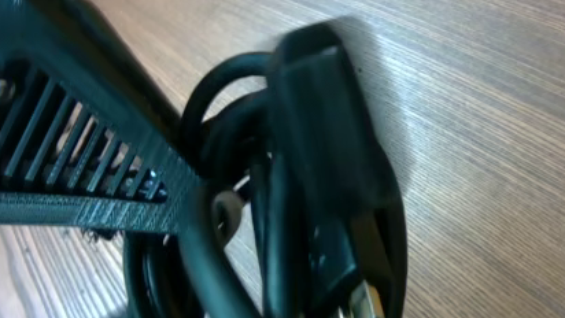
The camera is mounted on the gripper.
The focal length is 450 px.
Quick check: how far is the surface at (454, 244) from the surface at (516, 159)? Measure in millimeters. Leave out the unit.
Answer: 67
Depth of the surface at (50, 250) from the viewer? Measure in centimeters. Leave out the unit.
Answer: 46
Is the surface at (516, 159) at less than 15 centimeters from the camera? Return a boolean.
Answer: False
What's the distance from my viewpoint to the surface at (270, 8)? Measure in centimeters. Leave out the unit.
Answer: 43
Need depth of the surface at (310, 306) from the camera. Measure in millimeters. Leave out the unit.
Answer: 86
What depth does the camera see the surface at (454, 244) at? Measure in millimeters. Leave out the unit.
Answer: 267
